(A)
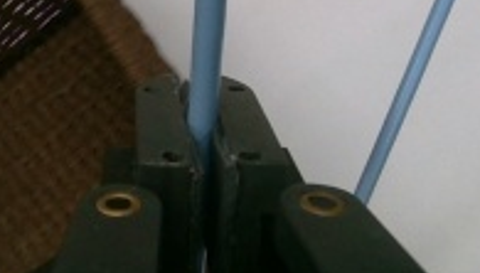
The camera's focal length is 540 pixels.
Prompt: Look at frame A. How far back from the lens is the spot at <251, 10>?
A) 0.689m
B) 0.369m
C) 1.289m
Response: B) 0.369m

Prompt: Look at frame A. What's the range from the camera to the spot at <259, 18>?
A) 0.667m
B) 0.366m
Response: B) 0.366m

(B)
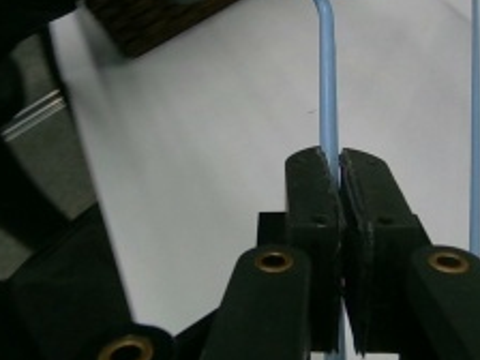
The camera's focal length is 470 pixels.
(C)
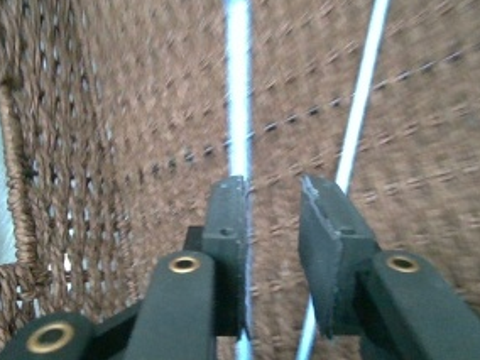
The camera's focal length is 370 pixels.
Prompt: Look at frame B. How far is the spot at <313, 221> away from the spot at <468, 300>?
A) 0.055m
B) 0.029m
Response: B) 0.029m

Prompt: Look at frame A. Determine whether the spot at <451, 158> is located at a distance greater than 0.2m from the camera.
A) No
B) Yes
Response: B) Yes

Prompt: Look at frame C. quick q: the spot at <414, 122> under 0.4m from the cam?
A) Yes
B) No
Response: A) Yes

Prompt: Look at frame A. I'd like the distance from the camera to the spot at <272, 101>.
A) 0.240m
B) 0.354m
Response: B) 0.354m

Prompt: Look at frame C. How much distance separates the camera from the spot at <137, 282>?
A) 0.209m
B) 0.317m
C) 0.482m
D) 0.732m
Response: A) 0.209m

